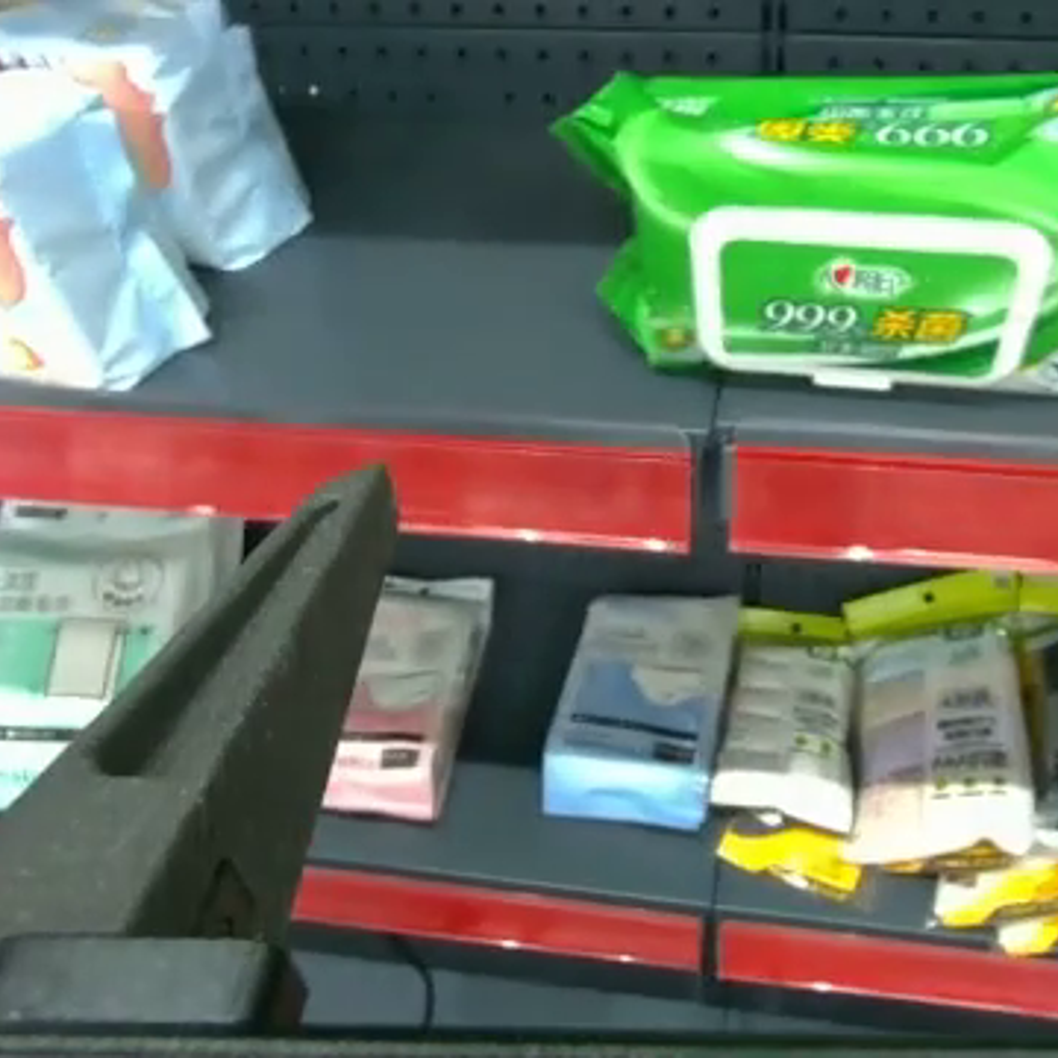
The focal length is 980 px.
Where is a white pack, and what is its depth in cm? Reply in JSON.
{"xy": [947, 794], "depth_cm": 62.8}
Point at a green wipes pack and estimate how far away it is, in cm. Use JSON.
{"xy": [915, 230], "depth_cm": 30.7}
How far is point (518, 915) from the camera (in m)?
0.674
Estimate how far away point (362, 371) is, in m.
0.400
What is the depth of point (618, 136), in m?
0.313
